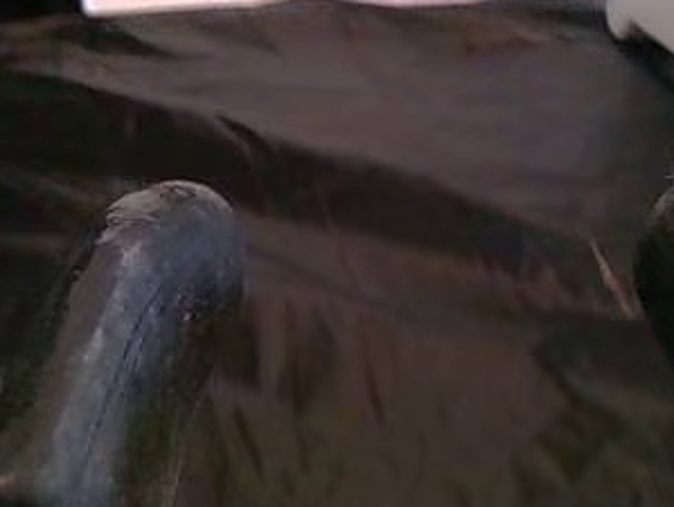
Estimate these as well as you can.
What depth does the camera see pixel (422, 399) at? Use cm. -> The camera is 29.4 cm from pixel (422, 399).
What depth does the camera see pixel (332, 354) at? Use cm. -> The camera is 31.5 cm from pixel (332, 354).
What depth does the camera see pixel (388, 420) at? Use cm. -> The camera is 28.7 cm from pixel (388, 420).
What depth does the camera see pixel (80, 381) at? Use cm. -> The camera is 6.4 cm from pixel (80, 381).
